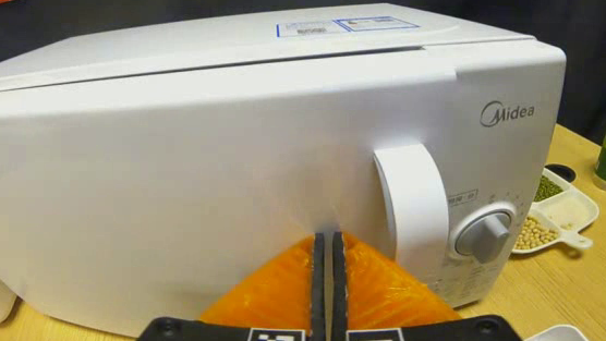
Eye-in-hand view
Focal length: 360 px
Depth to the microwave oven at (x=231, y=161), please.
(1) 2.0 centimeters (2) 3.6 centimeters (3) 12.4 centimeters (4) 6.7 centimeters
3
Give me the depth of the door handle at (x=411, y=209).
(1) 6.3 centimeters (2) 22.6 centimeters (3) 12.0 centimeters
3
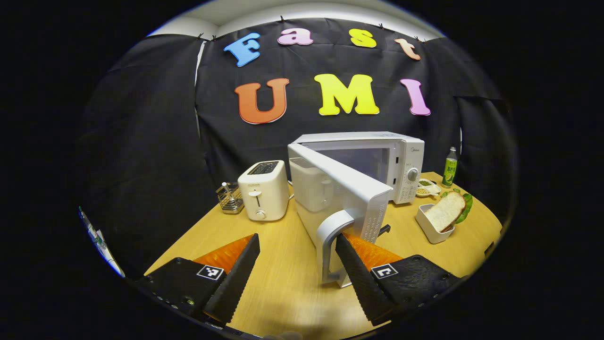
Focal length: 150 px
Depth to the white toaster at (x=263, y=189), please.
(1) 76.0 centimeters (2) 37.7 centimeters (3) 18.7 centimeters
2
Give me the depth of pixel (x=275, y=264).
(1) 17.5 centimeters (2) 37.7 centimeters (3) 25.7 centimeters
3
